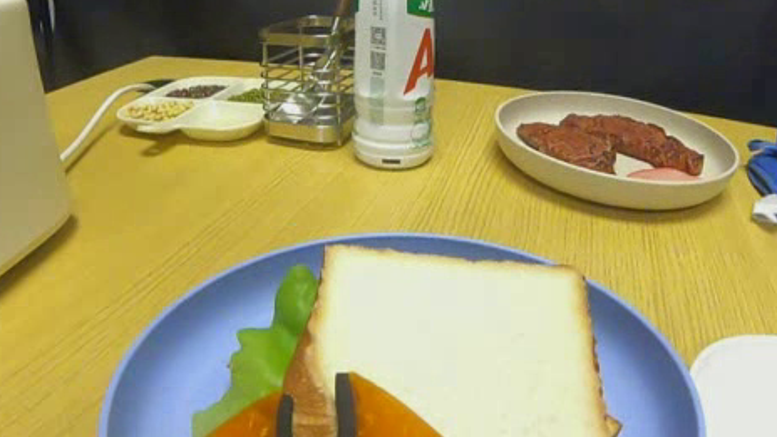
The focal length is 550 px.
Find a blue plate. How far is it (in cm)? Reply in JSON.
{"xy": [173, 370], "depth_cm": 18.7}
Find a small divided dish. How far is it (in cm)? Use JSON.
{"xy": [210, 119], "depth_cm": 47.7}
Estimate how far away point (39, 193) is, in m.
0.281
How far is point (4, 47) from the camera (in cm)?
23.5
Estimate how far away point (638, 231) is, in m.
0.301
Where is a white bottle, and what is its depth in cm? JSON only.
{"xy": [397, 27], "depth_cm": 35.9}
